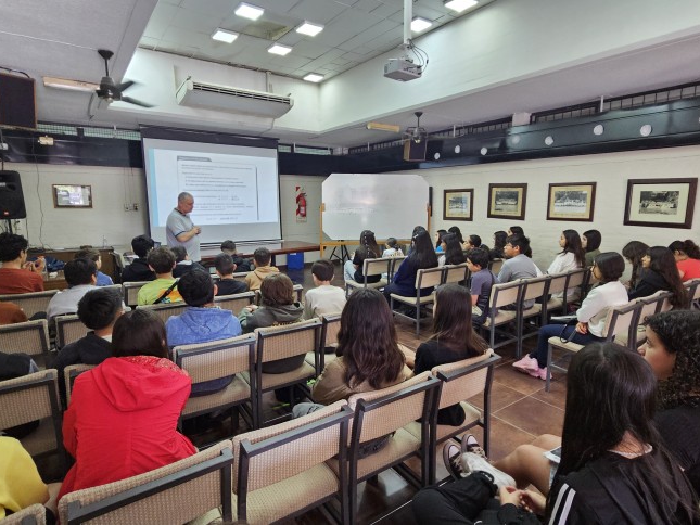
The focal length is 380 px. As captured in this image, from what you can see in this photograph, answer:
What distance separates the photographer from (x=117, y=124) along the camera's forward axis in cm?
668

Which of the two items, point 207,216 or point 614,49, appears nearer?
point 614,49

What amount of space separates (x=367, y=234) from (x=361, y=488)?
13.5 ft

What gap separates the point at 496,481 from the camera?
1502mm

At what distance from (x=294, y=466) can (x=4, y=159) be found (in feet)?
25.0

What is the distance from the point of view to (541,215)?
6.15 metres

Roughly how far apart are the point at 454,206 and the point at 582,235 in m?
2.62

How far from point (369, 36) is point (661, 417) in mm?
5381

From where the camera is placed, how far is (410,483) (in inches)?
79.7

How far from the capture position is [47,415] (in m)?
1.57

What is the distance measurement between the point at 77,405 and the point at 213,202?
6465 millimetres

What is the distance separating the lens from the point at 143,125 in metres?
6.65

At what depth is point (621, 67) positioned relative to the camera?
12.8ft

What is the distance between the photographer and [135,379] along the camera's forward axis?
1.26 meters

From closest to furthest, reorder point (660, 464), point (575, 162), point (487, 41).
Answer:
point (660, 464)
point (487, 41)
point (575, 162)

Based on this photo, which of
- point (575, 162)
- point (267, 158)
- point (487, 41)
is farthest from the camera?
point (267, 158)

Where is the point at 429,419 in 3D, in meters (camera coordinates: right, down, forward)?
(0.36, 0.72, 1.73)

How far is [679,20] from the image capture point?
301cm

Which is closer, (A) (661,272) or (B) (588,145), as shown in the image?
(A) (661,272)

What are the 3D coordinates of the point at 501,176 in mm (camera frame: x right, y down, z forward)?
(2705, -1537, 6704)

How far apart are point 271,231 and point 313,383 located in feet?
20.2

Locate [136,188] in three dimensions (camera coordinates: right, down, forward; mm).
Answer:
(-4095, -1425, 7304)

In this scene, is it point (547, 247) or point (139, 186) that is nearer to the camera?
point (547, 247)
